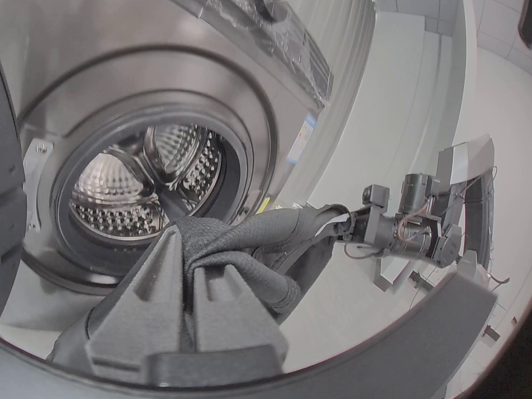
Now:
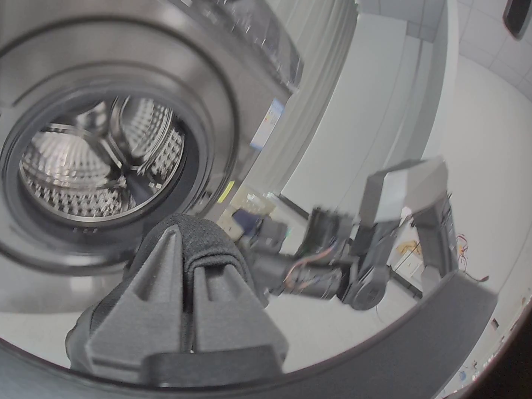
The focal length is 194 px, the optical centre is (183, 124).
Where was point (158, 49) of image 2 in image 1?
[206, 75]
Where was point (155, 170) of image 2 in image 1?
[187, 186]
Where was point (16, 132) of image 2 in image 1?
[71, 163]
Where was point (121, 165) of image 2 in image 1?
[154, 182]
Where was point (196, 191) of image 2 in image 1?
[235, 208]
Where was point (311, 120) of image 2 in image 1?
[335, 125]
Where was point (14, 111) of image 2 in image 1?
[68, 142]
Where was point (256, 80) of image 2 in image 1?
[293, 97]
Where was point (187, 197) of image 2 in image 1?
[227, 215]
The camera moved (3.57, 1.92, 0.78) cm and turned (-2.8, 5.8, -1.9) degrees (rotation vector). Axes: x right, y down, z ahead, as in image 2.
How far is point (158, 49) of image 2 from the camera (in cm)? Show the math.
Match in image 1: (206, 75)
Lens distortion: small
Corrected for the turn = (206, 75) rotated by (2.8, -5.8, 1.9) degrees = (188, 66)
Parallax in x = 188 − 158 = 30 px
Pixels from centre = 188 − 183 = 5 px
Depth = (focal length × move right − pixels from centre × move ahead) / parallax = (194 × 3.57 − 5 × 0.78) / 30 = (692.58 − 3.9) / 30 = 688.68 / 30 = 23.0 cm
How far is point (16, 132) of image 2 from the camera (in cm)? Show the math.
Match in image 1: (71, 163)
Lens distortion: too large to triangulate
Depth ≈ 16.8 cm
